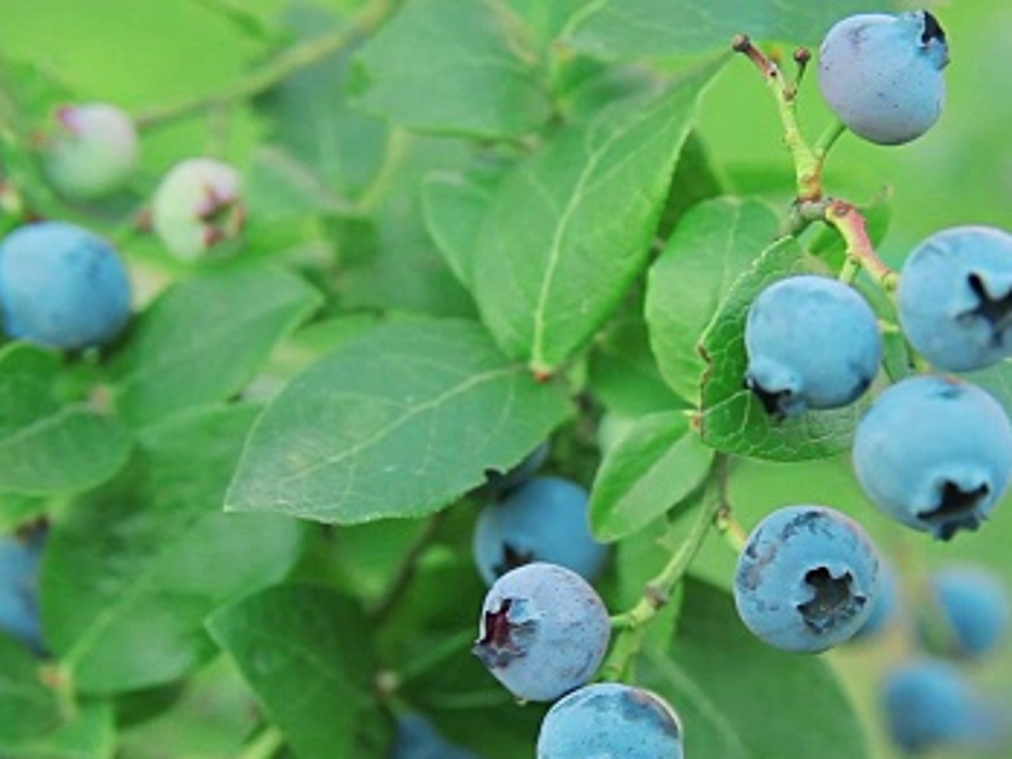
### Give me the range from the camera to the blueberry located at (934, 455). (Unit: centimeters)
26.8cm

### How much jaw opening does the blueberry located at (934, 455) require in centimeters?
1.2cm

